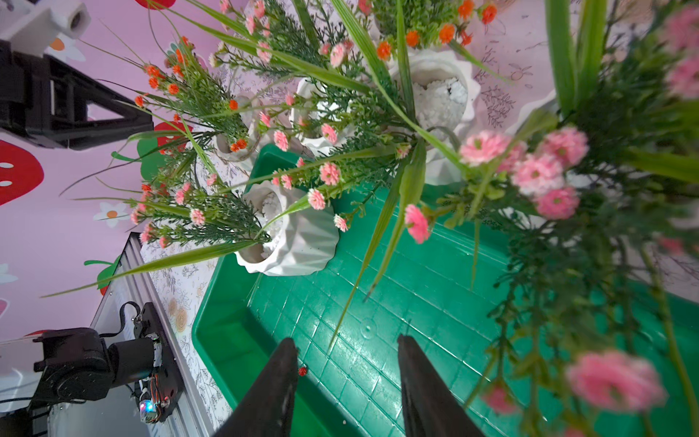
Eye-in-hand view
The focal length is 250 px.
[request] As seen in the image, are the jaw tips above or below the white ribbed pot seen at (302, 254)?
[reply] below
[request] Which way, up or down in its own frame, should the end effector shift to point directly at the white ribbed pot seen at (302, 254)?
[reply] down
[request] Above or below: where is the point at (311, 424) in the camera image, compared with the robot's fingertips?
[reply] below
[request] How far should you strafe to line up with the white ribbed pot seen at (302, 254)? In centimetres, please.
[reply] left by 4.4
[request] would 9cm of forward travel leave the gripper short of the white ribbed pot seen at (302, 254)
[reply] yes
